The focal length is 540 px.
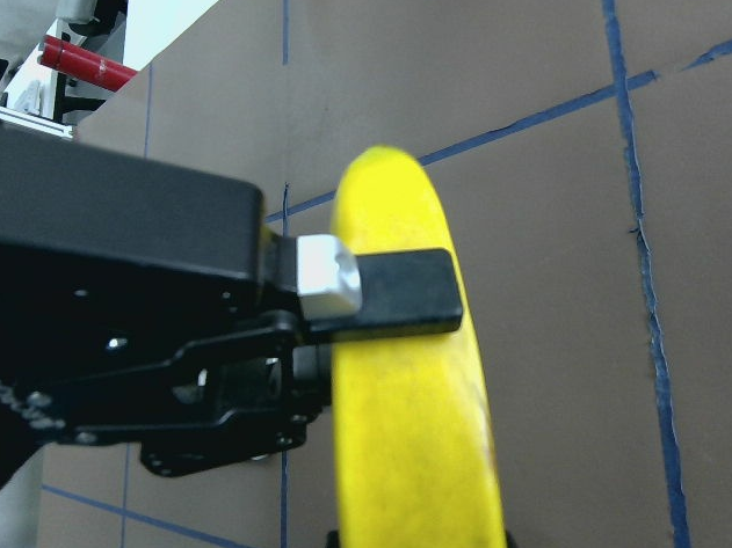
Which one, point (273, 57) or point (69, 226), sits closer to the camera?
point (69, 226)

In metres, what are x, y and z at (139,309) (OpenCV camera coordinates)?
(-0.045, 0.007, 0.108)

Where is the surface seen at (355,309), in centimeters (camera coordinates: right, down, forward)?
(-0.3, 0.9, 13.1)

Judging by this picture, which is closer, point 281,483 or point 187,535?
point 281,483

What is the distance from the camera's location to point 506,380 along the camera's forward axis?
1.420 feet

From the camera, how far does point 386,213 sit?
0.15m

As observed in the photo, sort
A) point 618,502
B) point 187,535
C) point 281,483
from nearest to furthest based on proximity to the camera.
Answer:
point 618,502
point 281,483
point 187,535

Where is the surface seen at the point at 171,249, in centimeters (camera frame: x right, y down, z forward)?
(-3.7, -0.5, 10.1)

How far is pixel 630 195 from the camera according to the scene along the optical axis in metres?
0.39

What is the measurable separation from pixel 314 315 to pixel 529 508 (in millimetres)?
350

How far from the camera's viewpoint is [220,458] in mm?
167

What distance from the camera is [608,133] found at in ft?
1.32

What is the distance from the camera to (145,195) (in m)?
0.10

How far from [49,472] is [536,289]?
1.09 meters

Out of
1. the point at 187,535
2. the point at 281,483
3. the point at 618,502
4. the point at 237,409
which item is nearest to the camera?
the point at 237,409

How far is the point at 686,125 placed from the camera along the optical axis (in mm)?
366

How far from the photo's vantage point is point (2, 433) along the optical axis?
142mm

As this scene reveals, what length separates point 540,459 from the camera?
40.5 centimetres

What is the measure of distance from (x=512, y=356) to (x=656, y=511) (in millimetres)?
142

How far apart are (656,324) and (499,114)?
0.22 meters

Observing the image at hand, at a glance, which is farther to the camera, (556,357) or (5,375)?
(556,357)

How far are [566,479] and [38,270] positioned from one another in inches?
15.27

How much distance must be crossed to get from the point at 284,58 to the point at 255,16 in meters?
0.12
